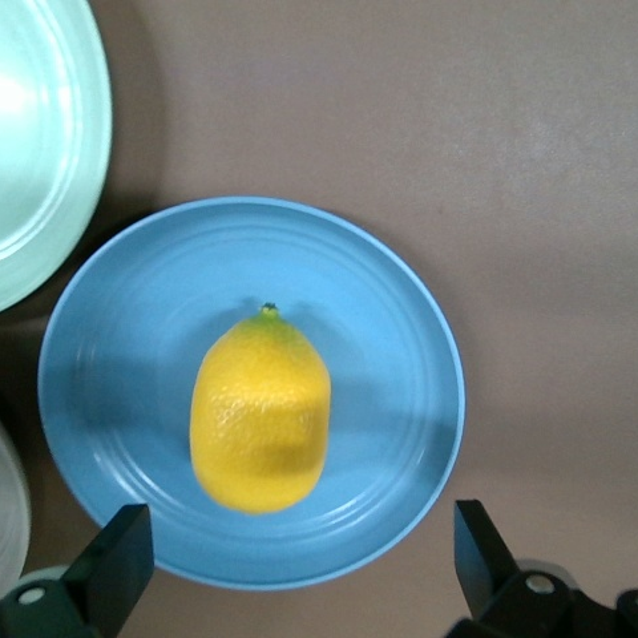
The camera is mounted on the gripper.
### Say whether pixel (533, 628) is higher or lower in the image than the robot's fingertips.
Lower

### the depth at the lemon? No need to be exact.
Roughly 198 millimeters

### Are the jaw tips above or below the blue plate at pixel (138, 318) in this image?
Below

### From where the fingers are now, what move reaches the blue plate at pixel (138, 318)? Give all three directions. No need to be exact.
Left 82 millimeters, up 52 millimeters, forward 85 millimeters

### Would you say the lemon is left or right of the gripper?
Left

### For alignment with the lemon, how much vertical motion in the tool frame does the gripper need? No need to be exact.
Up 28 millimeters

